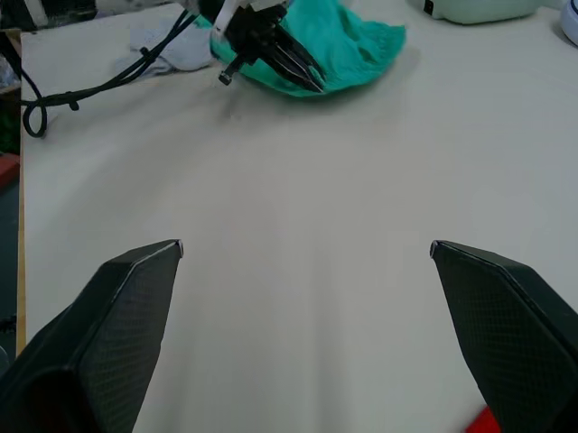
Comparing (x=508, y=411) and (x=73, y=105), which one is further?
(x=73, y=105)

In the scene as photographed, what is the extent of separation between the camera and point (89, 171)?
345 mm

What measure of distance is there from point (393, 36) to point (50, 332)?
489mm

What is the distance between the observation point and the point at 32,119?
40.8 centimetres

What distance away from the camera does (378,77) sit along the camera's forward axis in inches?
16.30

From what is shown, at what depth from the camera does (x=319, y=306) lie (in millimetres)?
219

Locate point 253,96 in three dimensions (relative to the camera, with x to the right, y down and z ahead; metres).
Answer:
(-0.040, -0.135, 0.406)

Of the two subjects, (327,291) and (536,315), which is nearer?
(536,315)

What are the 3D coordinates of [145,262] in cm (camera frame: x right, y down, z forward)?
(-3.1, 1.1, 7.8)

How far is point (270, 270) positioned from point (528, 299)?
18.6 cm

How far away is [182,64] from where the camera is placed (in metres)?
0.47

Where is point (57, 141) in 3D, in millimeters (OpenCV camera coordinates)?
(-255, -81, 387)

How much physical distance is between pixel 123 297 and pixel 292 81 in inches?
13.03

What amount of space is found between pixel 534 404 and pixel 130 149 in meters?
0.38

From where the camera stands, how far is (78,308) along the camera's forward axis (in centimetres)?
6.2

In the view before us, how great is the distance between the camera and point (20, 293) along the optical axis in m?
0.25

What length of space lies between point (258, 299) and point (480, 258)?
0.17 m

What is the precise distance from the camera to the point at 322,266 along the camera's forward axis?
23.8 cm

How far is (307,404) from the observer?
0.18 m

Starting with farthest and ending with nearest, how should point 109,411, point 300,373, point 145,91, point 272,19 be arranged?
1. point 145,91
2. point 272,19
3. point 300,373
4. point 109,411

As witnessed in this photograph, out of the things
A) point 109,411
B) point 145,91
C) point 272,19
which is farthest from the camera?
point 145,91

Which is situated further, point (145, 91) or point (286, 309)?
point (145, 91)

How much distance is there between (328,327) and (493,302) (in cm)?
14.6
